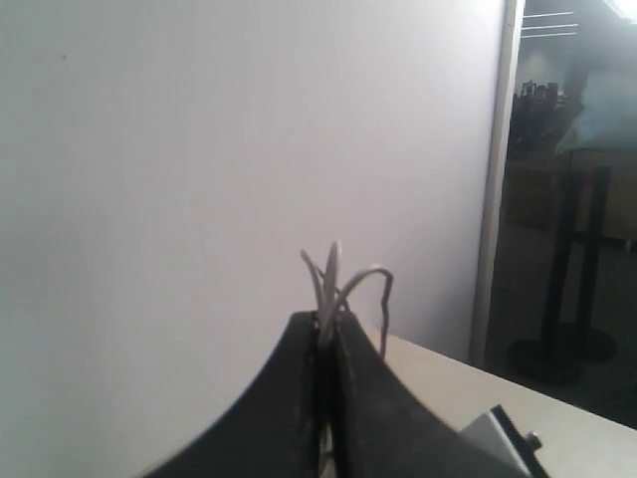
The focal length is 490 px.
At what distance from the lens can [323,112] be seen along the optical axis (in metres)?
0.825

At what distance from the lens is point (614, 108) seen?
2.363m

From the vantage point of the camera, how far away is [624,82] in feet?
7.622

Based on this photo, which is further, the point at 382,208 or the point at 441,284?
the point at 441,284

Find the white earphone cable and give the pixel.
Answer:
(332,271)

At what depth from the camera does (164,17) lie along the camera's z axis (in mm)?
582

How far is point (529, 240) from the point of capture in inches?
146.73

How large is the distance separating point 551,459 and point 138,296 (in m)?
0.615

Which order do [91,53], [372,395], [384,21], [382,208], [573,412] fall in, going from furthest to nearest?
[382,208]
[384,21]
[573,412]
[91,53]
[372,395]

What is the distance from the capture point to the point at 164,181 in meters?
0.622

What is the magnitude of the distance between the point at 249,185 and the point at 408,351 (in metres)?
0.502

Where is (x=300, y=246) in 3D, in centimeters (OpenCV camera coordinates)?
(-2.9, 5.1, 84.4)

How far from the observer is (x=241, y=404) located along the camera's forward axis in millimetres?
78

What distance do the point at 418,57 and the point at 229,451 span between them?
103.5 centimetres

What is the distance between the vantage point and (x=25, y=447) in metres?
0.554

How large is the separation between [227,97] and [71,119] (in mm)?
210

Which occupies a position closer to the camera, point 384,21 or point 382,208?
point 384,21

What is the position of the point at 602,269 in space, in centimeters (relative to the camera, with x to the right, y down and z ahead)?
(202.9, 37.3, 351.4)
